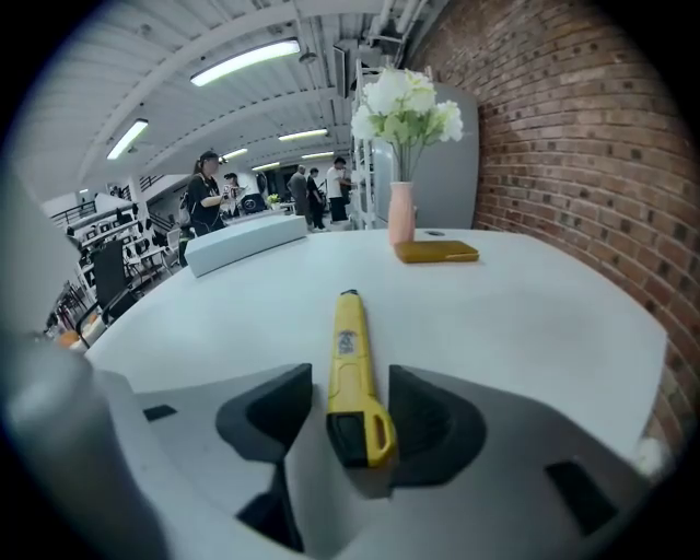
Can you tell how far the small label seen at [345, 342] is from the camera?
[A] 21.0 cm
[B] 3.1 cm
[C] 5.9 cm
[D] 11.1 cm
[D] 11.1 cm
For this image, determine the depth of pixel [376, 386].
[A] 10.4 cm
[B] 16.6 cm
[A] 10.4 cm
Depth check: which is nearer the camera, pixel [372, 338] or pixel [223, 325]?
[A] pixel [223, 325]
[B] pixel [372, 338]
[B] pixel [372, 338]
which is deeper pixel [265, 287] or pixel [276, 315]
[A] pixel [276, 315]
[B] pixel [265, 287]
[B] pixel [265, 287]
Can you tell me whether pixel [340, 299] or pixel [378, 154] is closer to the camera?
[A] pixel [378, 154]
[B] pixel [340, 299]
[B] pixel [340, 299]
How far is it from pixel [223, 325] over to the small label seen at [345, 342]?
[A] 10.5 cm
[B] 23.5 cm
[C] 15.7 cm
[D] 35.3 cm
[C] 15.7 cm
